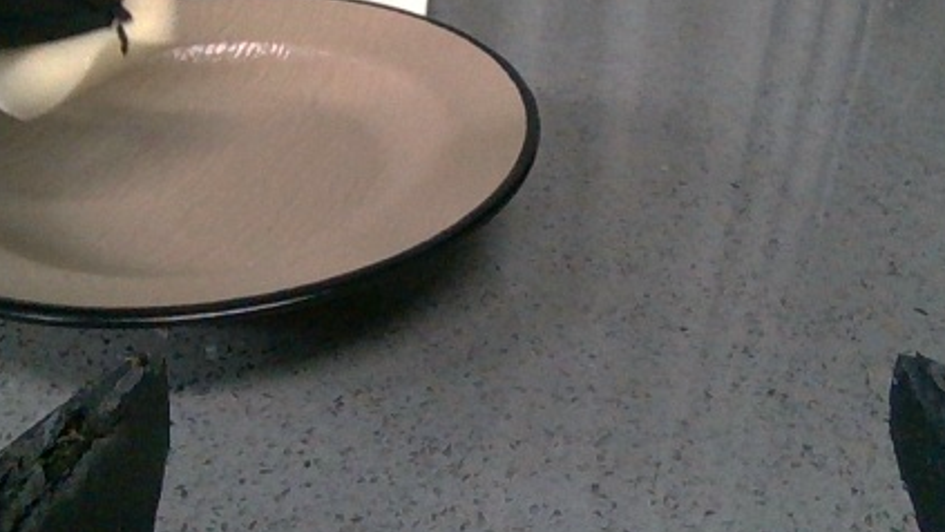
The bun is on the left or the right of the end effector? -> The answer is left.
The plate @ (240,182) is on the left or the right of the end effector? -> The answer is left.
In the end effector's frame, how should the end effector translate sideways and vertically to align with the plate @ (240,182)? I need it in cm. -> Shift 8.1 cm left and 9.4 cm down.
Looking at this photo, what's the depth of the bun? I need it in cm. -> Close to 28.4 cm.
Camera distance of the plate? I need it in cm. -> It's 32.5 cm away.
